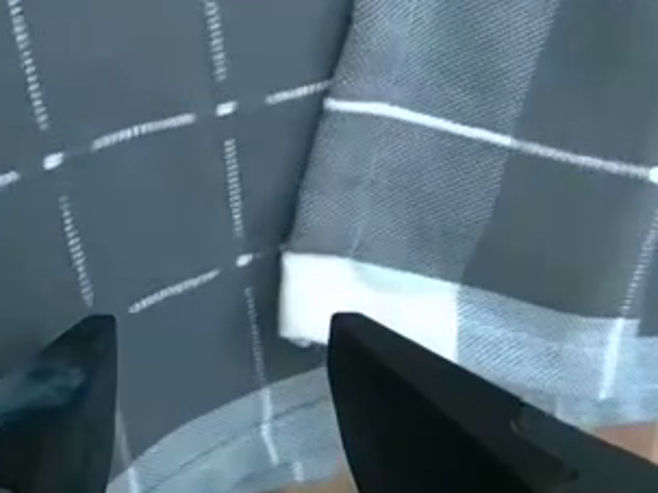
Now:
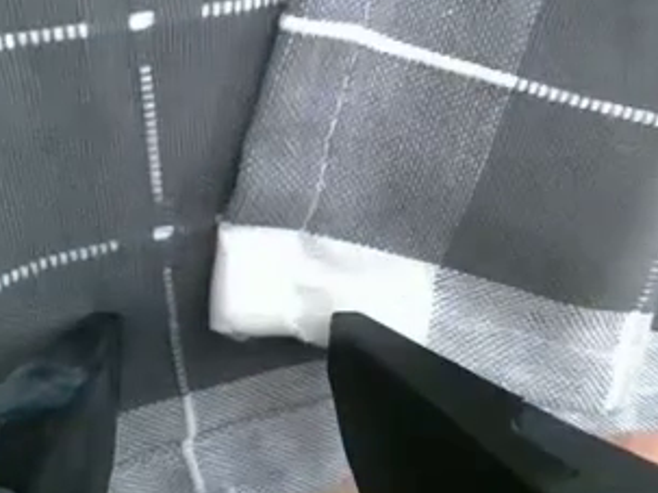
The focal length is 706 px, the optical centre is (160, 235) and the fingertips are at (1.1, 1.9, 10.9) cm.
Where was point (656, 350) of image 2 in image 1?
[656, 353]
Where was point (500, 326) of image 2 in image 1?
[512, 332]
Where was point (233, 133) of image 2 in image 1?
[292, 184]
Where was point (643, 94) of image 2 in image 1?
[612, 149]
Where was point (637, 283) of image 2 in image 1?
[619, 295]
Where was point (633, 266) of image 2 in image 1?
[614, 281]
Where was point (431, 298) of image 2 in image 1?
[456, 310]
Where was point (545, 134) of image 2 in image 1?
[538, 181]
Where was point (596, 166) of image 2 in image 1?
[580, 204]
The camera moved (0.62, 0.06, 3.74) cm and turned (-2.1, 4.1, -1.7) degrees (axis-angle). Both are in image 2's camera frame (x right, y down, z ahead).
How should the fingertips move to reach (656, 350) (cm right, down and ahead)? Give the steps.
Same point in image 1: (656, 353)
Lens distortion: small
Without the rotation = (656, 353) rotated by (2.1, -4.1, 1.7) degrees = (578, 335)
Disparity in x = 578 − 656 = -78 px
Pixels from centre = 578 − 160 = 418 px
Depth = (focal length × move right − pixels from centre × move ahead) ÷ disparity = (706 × 0.62 − 418 × 3.74) ÷ (-78) = (437.72 − 1563.32) ÷ (-78) = -1125.6 ÷ (-78) = 14.4 cm
Right of the camera ≈ 10.3 cm
Down from the camera ≈ 2.4 cm
Offset = (right, down, depth) − fingertips = (10.3, 2.4, 14.4) − (1.1, 1.9, 10.9) = (9.2, 0.5, 3.5) cm
Between the fingers? no
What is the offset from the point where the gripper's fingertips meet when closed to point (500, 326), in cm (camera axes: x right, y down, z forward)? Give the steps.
Same point in image 1: (512, 332)
Lens distortion: small
Without the rotation = (512, 332) rotated by (2.1, -4.1, 1.7) degrees = (447, 312)
Disparity in x = 447 − 500 = -53 px
Pixels from centre = 447 − 160 = 287 px
Depth = (focal length × move right − pixels from centre × move ahead) ÷ disparity = (706 × 0.62 − 287 × 3.74) ÷ (-53) = (437.72 − 1073.38) ÷ (-53) = -635.66 ÷ (-53) = 12.0 cm
Right of the camera = (x − centre x) × depth ÷ focal length = (500 − 160) × 12.0 ÷ 706 = 5.8 cm
Down from the camera = (y − centre y) × depth ÷ focal length = (326 − 235) × 12.0 ÷ 706 = 1.5 cm
Offset = (right, down, depth) − fingertips = (5.8, 1.5, 12.0) − (1.1, 1.9, 10.9) = (4.7, -0.4, 1.1) cm
Between the fingers? maybe
